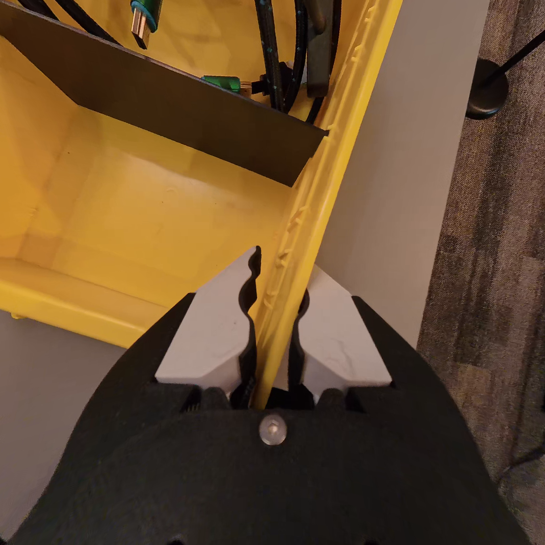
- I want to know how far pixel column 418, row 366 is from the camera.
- 7 cm
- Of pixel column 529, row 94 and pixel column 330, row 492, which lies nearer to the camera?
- pixel column 330, row 492
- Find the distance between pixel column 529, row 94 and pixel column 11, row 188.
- 170 cm
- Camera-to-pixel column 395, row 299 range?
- 20 cm
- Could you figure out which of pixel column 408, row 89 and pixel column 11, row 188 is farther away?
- pixel column 408, row 89
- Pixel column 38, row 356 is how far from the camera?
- 18 cm
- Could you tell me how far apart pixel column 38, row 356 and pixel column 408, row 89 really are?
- 38 cm
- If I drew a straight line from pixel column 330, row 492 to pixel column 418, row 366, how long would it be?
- 4 cm
